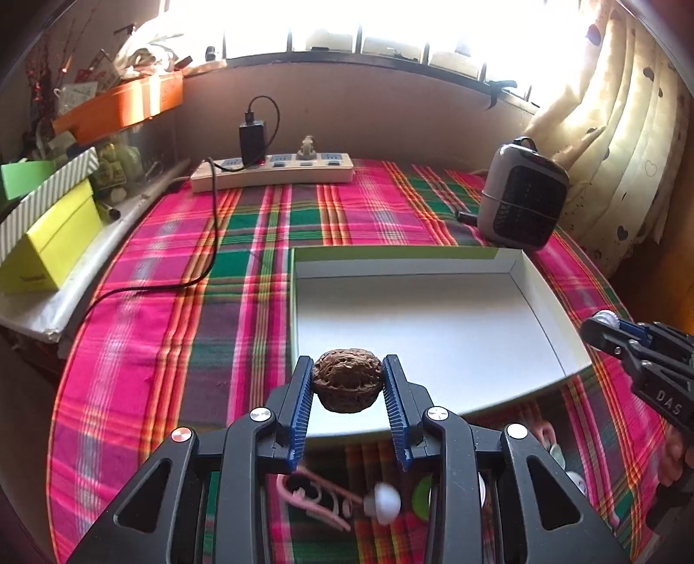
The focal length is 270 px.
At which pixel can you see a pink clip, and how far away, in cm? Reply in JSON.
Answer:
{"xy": [303, 498], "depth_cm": 10.9}

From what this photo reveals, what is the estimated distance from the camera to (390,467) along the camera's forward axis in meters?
0.14

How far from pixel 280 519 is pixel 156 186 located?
524 mm

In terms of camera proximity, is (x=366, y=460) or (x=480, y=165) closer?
(x=366, y=460)

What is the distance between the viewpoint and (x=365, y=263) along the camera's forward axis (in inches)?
9.08

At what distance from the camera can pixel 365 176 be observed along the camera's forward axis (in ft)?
1.33

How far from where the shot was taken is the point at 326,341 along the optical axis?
0.19 m

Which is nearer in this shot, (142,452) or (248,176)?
(142,452)

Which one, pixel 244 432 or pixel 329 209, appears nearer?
pixel 244 432

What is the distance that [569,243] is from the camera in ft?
1.20

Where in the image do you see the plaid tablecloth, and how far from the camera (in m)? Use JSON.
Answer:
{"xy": [173, 303], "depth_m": 0.202}

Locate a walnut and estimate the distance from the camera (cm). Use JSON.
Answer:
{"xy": [347, 385], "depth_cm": 9.9}

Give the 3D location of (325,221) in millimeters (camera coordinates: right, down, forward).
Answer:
(-24, -85, 299)

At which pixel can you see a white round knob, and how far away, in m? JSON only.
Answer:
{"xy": [384, 503], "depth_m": 0.103}

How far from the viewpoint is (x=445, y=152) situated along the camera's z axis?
510 mm

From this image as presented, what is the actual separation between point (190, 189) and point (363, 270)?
32.8 cm

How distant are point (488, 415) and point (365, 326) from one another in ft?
0.39

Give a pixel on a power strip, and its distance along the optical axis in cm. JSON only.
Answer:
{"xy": [273, 172], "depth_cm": 34.9}

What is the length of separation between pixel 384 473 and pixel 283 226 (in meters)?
0.26

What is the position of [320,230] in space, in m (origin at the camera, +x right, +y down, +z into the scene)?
(-0.029, -0.071, 0.286)

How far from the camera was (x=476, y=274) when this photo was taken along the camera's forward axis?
0.26m

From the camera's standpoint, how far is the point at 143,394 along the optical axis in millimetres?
144

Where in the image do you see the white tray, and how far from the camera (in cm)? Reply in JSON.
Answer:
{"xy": [541, 303], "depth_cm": 21.6}
